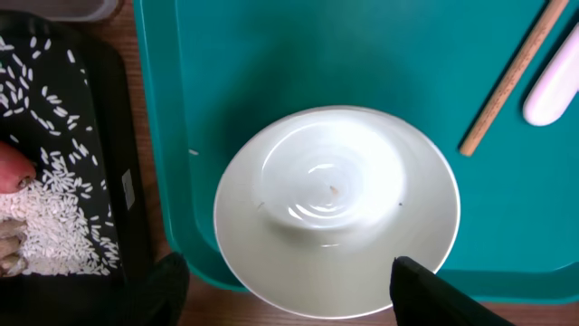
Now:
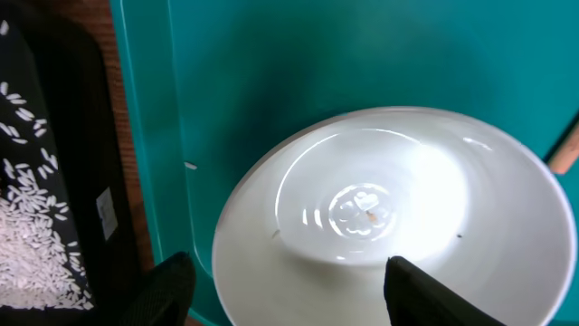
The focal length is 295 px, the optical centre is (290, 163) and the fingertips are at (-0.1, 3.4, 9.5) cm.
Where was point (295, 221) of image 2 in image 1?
[275, 195]
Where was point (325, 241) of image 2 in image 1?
[300, 211]
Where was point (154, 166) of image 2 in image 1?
[166, 152]
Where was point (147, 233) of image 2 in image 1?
[156, 208]
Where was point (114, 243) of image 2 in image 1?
[132, 213]
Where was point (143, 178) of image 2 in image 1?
[157, 165]
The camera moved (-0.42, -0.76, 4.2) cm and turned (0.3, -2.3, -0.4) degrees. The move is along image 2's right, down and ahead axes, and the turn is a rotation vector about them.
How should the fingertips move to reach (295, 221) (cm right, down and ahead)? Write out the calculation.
Match in image 1: (275, 195)
Lens distortion: small
With the camera's turn undone = (275, 195) rotated by (-0.3, 2.3, 0.4) degrees = (287, 196)
Parallax in y = 196 - 221 = -25 px
Pixels from centre = 196 - 163 = 33 px
Depth = (focal length * move down - pixels from centre * move ahead) / parallax = (295 * (-0.76) - 33 * 4.2) / (-25) = (-224.2 - 138.6) / (-25) = -362.8 / (-25) = 14.5 cm
Right of the camera = (x - centre x) * depth / focal length = (295 - 290) * 14.5 / 295 = 0.2 cm
Down from the camera = (y - centre y) * depth / focal length = (221 - 163) * 14.5 / 295 = 2.9 cm
From the fingertips = (right, down, depth) - fingertips = (0.2, 2.9, 14.5) - (-0.1, 3.4, 9.5) = (0.3, -0.5, 5.0) cm
Is that point where the fingertips would close? no
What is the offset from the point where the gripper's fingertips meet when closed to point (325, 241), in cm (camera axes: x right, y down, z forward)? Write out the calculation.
Match in image 1: (300, 211)
Lens distortion: small
With the camera's turn undone = (300, 211) rotated by (-0.3, 2.3, 0.4) degrees = (312, 213)
Parallax in y = 213 - 241 = -28 px
Pixels from centre = 213 - 163 = 50 px
Depth = (focal length * move down - pixels from centre * move ahead) / parallax = (295 * (-0.76) - 50 * 4.2) / (-28) = (-224.2 - 210) / (-28) = -434.2 / (-28) = 15.5 cm
Right of the camera = (x - centre x) * depth / focal length = (325 - 290) * 15.5 / 295 = 1.8 cm
Down from the camera = (y - centre y) * depth / focal length = (241 - 163) * 15.5 / 295 = 4.1 cm
From the fingertips = (right, down, depth) - fingertips = (1.8, 4.1, 15.5) - (-0.1, 3.4, 9.5) = (1.9, 0.7, 6.0) cm
Is that point where the fingertips would close? no
